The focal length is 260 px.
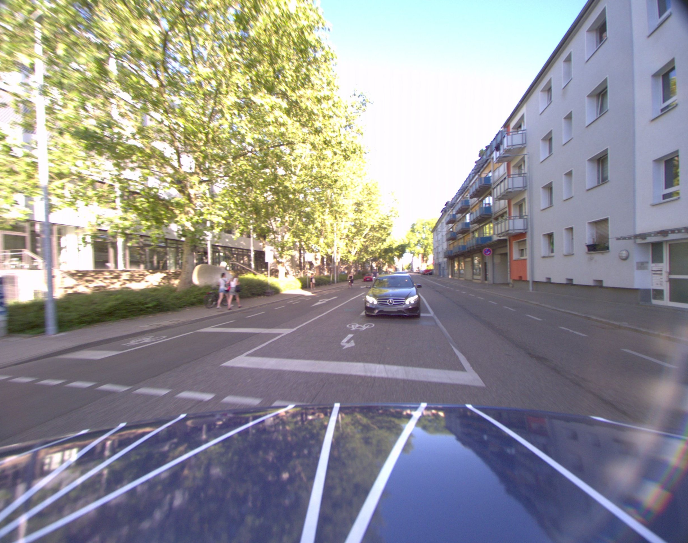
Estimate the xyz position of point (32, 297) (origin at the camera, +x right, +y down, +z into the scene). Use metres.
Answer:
(-16.33, 1.36, 12.98)

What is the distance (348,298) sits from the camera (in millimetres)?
16555

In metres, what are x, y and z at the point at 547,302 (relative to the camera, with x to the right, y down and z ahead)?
(9.49, 1.46, 12.20)

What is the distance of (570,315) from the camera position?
360 inches

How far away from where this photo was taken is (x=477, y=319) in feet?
29.2

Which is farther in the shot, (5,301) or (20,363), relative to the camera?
(5,301)

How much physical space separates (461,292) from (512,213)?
7039 mm

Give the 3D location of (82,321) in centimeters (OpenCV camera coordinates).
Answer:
(-810, 156, 770)

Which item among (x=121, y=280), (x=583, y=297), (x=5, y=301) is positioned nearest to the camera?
(x=5, y=301)

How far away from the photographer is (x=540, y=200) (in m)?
15.4

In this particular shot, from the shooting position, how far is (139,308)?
9.44m

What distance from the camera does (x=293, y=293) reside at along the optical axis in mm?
20634

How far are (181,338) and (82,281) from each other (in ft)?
39.2

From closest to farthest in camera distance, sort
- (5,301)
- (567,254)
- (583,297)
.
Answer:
(5,301), (583,297), (567,254)

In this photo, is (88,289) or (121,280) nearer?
(88,289)

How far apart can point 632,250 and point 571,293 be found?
4.26 metres

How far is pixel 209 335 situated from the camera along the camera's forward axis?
294 inches

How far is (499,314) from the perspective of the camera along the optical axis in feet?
31.9

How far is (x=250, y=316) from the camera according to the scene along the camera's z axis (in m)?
11.0

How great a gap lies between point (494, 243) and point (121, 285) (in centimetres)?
2654

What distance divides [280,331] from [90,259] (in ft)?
67.5

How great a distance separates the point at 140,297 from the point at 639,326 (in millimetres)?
16401

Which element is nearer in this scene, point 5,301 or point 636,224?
point 5,301
